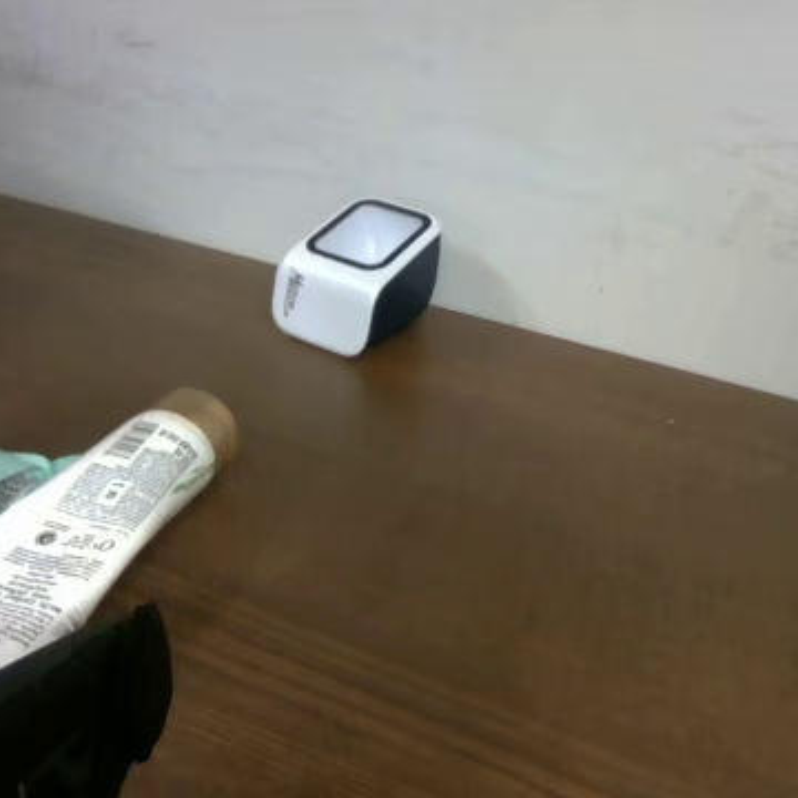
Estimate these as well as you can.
From the viewpoint of this photo, the white tube is 26.6 cm away.
Measured across, the white barcode scanner comes to 11.8 cm.
The distance between the lens and the white barcode scanner is 52.5 cm.
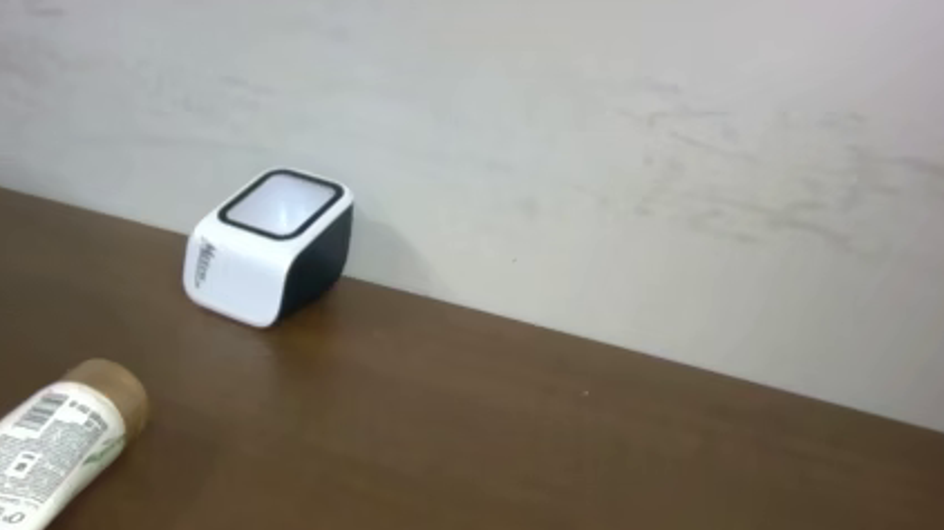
From the viewpoint of this photo, the white barcode scanner is 52.5 cm away.
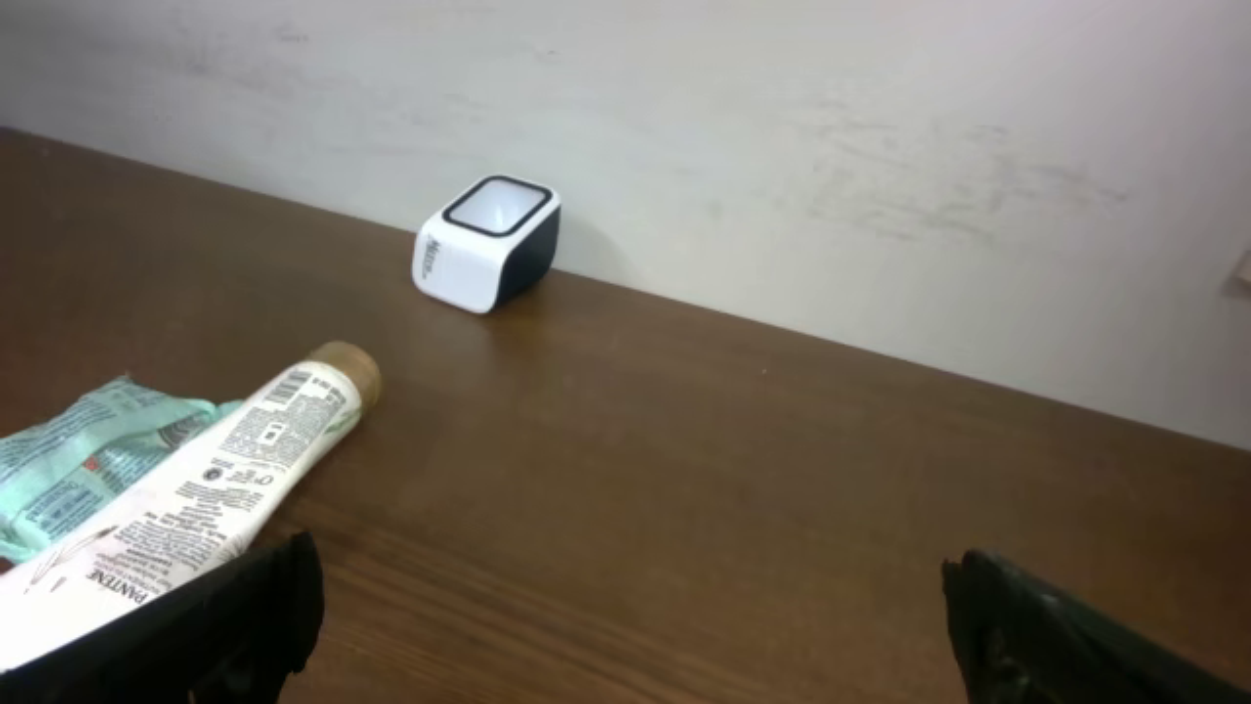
From the viewpoint of this photo, the white tube is 26.7 cm away.
